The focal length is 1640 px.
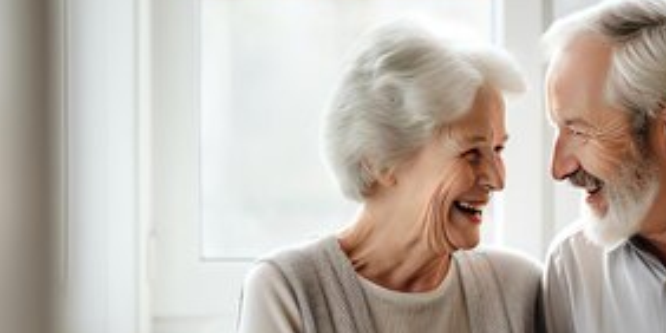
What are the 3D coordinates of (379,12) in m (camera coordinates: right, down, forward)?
(0.09, -0.29, 3.09)

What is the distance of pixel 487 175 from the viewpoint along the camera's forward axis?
2.23 meters

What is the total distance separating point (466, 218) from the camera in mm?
2215

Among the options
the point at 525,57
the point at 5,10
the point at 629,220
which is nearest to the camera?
the point at 5,10

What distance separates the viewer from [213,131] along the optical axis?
3.14 metres

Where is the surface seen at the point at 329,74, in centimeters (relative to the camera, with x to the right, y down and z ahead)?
(-1, -17, 312)

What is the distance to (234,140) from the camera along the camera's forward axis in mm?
3139

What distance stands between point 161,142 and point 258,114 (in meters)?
0.19

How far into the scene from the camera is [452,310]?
2189 mm

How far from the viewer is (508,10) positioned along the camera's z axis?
297cm

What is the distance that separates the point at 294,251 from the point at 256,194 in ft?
3.24

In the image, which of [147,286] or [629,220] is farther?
[147,286]

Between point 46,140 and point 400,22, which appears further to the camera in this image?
point 400,22

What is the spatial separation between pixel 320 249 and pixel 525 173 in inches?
34.3

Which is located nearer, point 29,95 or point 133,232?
point 29,95

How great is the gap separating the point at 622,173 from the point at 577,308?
205mm

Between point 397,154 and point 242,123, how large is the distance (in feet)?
3.22

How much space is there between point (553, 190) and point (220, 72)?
0.67m

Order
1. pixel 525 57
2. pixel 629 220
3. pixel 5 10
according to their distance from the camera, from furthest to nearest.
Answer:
pixel 525 57, pixel 629 220, pixel 5 10

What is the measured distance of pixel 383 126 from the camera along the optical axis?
7.21 feet

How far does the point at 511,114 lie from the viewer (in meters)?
2.97

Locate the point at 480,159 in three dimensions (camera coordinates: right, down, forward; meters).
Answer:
(0.20, -0.01, 2.23)

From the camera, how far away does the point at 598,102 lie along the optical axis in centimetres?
226
